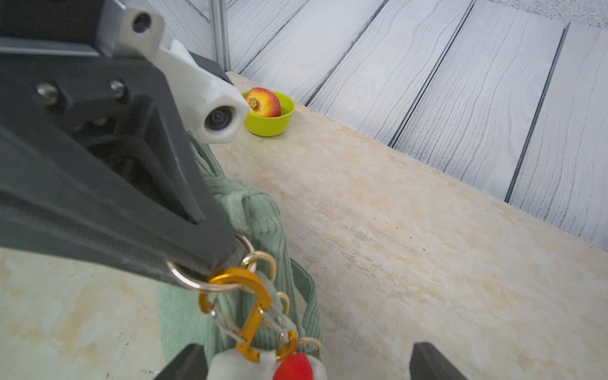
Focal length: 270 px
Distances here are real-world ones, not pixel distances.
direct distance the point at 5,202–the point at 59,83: 3.2 cm.
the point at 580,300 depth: 33.1 cm.
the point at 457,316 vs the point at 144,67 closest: The point at 144,67.
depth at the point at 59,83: 7.4 cm.
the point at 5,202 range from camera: 6.6 cm.
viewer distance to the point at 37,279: 26.3 cm.
